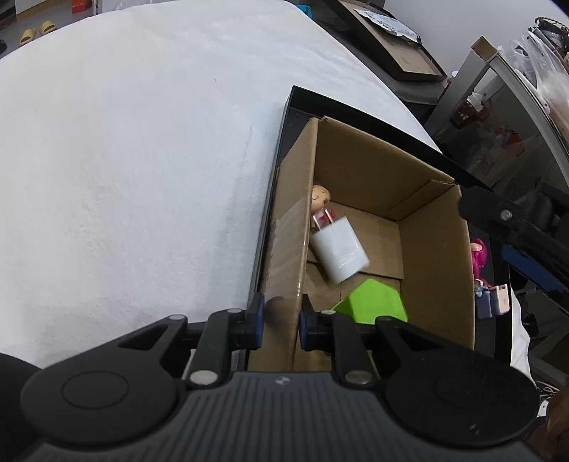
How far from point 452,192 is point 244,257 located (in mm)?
194

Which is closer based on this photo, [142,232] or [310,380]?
[310,380]

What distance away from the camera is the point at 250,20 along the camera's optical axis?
379 mm

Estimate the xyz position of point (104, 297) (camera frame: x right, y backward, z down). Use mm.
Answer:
(-132, -162, 45)

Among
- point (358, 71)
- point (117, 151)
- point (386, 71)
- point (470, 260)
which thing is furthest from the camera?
point (386, 71)

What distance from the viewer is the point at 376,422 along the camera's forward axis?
0.142 feet

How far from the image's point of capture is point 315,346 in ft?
0.32

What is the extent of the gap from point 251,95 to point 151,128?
12.9cm

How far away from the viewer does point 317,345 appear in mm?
96

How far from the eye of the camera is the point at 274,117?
0.29 meters

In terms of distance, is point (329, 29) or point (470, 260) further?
point (329, 29)

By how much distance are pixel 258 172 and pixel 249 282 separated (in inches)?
4.18

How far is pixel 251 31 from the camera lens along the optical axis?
0.36 m

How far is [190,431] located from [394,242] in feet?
0.87

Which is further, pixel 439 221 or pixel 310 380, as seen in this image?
pixel 439 221

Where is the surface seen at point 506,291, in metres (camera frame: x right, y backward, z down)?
(0.324, -0.272, 0.078)

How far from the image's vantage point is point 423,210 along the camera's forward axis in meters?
0.24

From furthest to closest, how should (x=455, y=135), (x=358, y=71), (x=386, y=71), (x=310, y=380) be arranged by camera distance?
(x=455, y=135), (x=386, y=71), (x=358, y=71), (x=310, y=380)

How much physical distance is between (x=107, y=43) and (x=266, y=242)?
15.77 inches

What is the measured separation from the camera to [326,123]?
17.0cm

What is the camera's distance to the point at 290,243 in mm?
146

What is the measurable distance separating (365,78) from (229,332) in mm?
477

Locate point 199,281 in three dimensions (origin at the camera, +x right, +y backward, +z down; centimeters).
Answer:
(-6.3, -19.3, 3.4)
